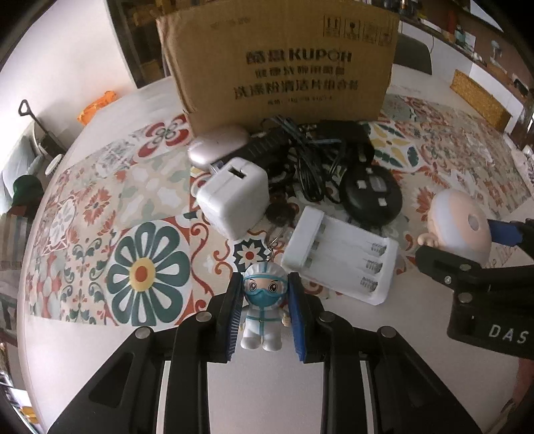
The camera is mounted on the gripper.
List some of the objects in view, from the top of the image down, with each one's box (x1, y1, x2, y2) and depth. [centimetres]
coiled black cable: [270, 116, 346, 204]; 16.5 cm
pink computer mouse: [188, 125, 250, 171]; 16.9 cm
white power adapter: [197, 157, 269, 240]; 11.9 cm
white battery charger: [281, 206, 398, 305]; 13.2 cm

